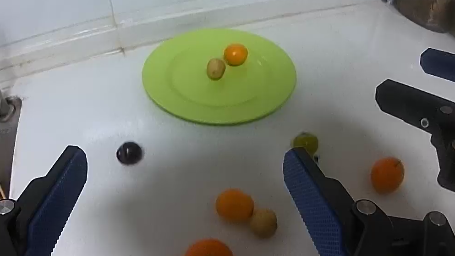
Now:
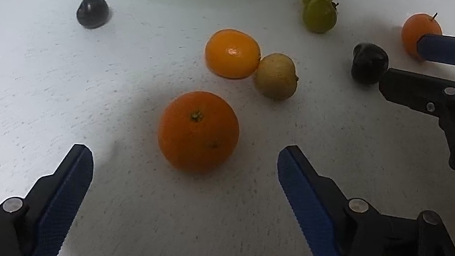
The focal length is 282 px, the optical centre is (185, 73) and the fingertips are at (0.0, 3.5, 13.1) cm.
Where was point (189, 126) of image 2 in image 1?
out of view
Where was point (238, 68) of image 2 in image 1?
[236, 217]
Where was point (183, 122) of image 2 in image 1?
out of view
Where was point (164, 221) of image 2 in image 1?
out of view
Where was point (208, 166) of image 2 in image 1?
out of view
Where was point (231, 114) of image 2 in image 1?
[230, 254]
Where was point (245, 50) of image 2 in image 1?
[243, 204]
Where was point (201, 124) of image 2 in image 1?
out of view
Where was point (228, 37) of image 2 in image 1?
[231, 196]
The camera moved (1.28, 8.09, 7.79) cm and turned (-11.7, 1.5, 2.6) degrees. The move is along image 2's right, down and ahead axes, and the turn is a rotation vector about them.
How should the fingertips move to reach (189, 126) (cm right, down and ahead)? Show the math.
Same point in image 1: out of view, so can't triangulate
Depth ≈ 12.7 cm
Right of the camera = (x − centre x) × depth / focal length = (189 − 185) × 12.7 / 282 = 0.2 cm
Down from the camera = (y − centre y) × depth / focal length = (126 − 73) × 12.7 / 282 = 2.4 cm
From the fingertips = (right, down, depth) − fingertips = (0.2, 2.4, 12.7) − (0.0, 3.5, 13.1) = (0.2, -1.1, -0.4) cm
If I closed now, would that point be between the fingertips? maybe
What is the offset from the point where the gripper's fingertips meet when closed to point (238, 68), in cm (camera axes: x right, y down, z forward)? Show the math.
Same point in image 1: (236, 217)
Lens distortion: too large to triangulate
Depth ≈ 16.9 cm
Right of the camera = (x − centre x) × depth / focal length = (238 − 185) × 16.9 / 282 = 3.2 cm
Down from the camera = (y − centre y) × depth / focal length = (68 − 73) × 16.9 / 282 = -0.3 cm
From the fingertips = (right, down, depth) − fingertips = (3.2, -0.3, 16.9) − (0.0, 3.5, 13.1) = (3.2, -3.8, 3.8) cm
If I closed now, would that point be between the fingertips? no
